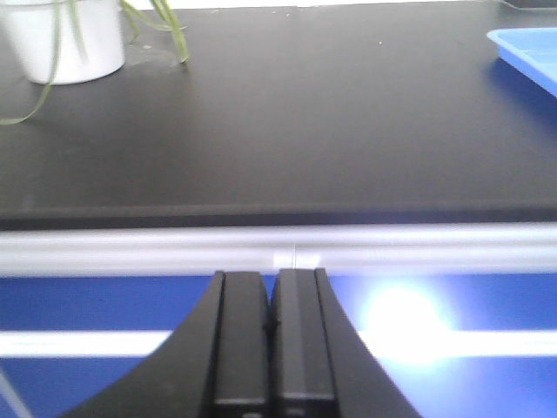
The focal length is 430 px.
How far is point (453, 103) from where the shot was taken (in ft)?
1.683

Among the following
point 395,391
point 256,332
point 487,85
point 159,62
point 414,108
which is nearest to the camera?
point 395,391

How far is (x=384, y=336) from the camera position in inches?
19.90

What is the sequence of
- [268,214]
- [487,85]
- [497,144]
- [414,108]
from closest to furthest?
[268,214]
[497,144]
[414,108]
[487,85]

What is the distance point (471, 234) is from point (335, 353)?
0.343m

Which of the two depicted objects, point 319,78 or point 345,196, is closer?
point 345,196

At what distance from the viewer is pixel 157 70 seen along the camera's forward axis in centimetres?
64.7

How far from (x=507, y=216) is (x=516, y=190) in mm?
25

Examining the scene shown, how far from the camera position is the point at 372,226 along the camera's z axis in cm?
37.7

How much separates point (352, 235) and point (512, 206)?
13.1 cm

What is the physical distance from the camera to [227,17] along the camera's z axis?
0.888 m

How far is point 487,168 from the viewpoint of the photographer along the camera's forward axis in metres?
0.397

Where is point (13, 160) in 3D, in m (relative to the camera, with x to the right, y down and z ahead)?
(-0.263, -0.032, 0.441)

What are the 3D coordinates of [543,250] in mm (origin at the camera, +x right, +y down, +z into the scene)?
(252, 54, 402)

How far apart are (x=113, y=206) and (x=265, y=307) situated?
0.304 m

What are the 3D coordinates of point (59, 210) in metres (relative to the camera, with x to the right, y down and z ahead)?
(-0.184, 0.016, 0.376)

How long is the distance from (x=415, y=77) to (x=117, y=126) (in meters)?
0.394

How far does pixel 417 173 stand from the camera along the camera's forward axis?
39.6 centimetres

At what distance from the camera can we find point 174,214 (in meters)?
0.372

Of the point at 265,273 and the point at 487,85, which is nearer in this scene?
the point at 265,273

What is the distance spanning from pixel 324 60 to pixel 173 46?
0.270 meters

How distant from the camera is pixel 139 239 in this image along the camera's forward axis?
0.401 meters

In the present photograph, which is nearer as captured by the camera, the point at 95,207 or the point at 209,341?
the point at 209,341
